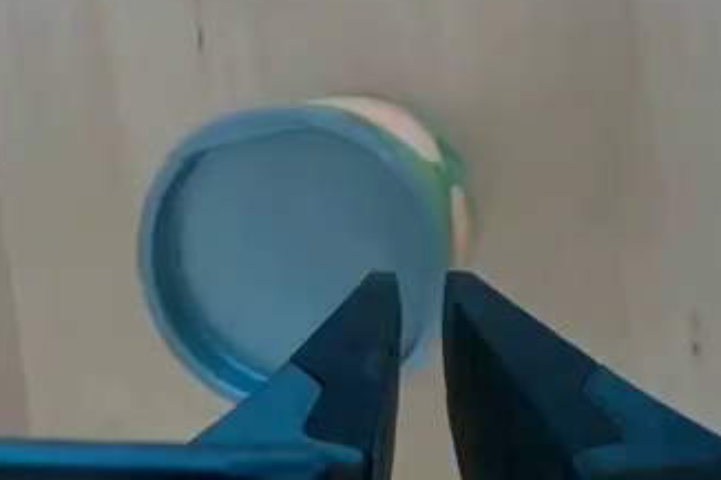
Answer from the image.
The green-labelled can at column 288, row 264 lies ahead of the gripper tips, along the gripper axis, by 1.3 inches.
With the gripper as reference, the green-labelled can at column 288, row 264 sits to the left.
